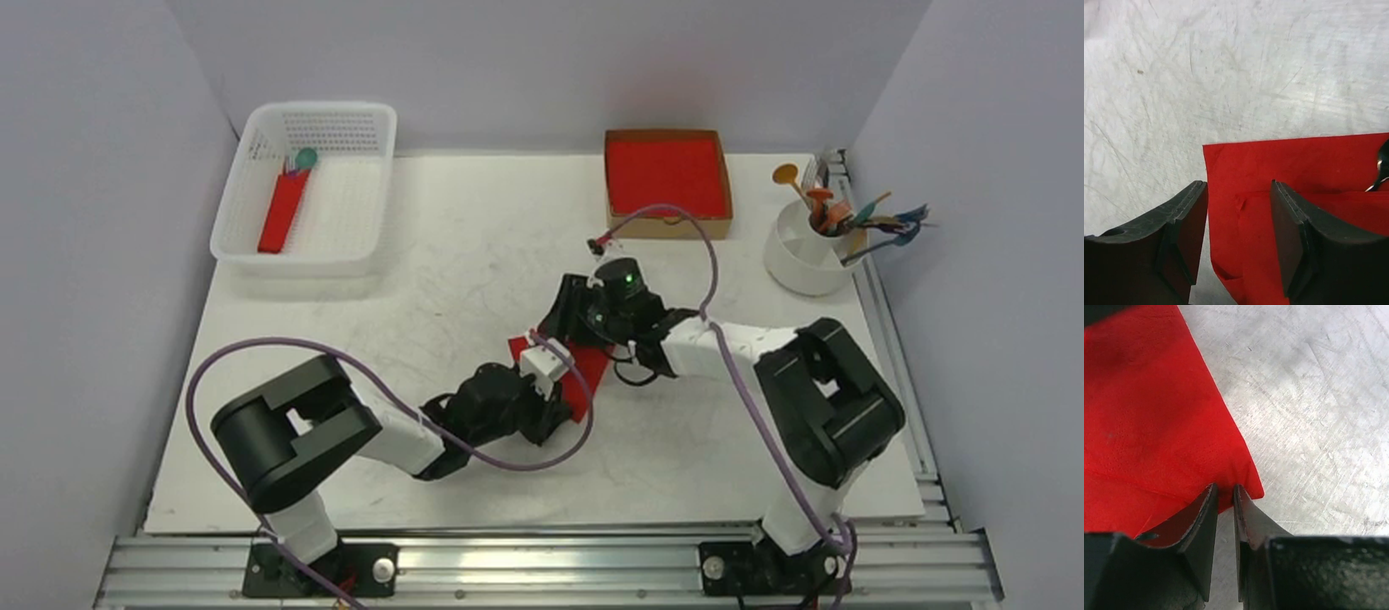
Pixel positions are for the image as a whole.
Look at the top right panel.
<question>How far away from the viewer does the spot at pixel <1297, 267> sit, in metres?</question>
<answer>Looks like 0.09 m.</answer>
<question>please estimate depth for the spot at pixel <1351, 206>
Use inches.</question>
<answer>It's 6 in away.</answer>
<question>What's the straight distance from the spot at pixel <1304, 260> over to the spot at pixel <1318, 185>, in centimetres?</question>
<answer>Roughly 10 cm in a straight line.</answer>
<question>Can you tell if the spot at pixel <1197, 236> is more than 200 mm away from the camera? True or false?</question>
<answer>False.</answer>
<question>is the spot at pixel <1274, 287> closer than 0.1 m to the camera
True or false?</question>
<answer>False.</answer>
